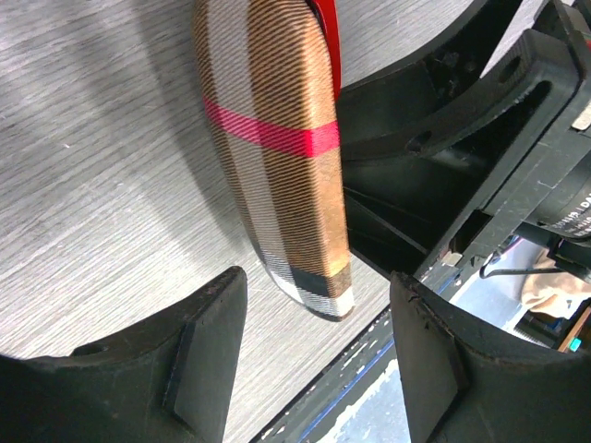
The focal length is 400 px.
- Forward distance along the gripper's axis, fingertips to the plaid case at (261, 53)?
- Looks like 2.8 cm.
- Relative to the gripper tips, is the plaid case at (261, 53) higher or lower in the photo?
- The plaid case at (261, 53) is higher in the photo.
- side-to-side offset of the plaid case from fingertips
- Something like 1.5 cm to the left.
